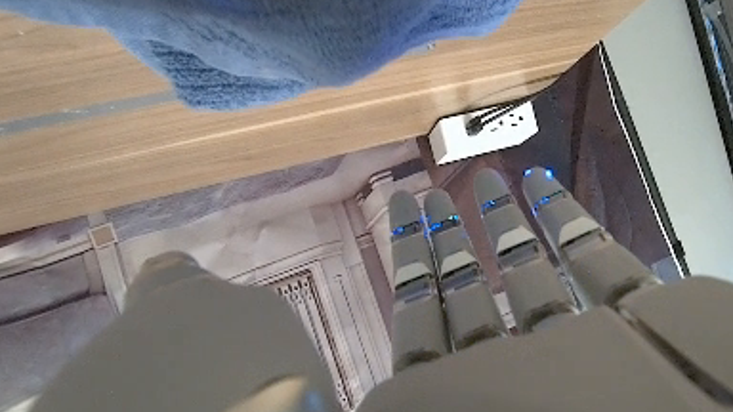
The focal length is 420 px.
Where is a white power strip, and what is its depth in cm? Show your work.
Location: (506, 132)
Opposite edges: (430, 144), (536, 117)
Apparent size = √((536 − 430)² + (144 − 117)²) = 109 px
Actual size ≈ 15.5 cm
Depth = focal length × actual size / apparent size = 420 × 15.5 / 109 = 59.7 cm
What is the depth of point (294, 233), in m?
0.589
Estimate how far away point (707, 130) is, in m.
1.635
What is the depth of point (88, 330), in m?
0.525
